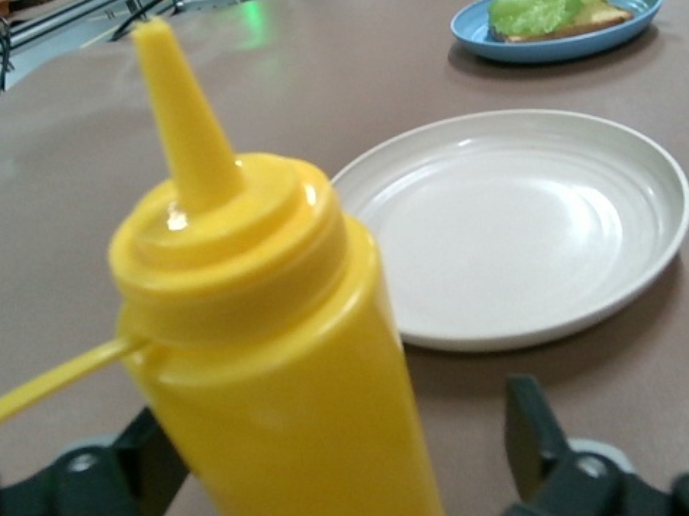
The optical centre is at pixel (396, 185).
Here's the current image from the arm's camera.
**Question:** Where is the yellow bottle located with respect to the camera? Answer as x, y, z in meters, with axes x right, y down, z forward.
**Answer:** (-0.018, 0.026, 0.079)

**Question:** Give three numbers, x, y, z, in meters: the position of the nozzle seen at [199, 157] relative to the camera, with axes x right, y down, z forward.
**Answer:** (-0.029, -0.004, 0.082)

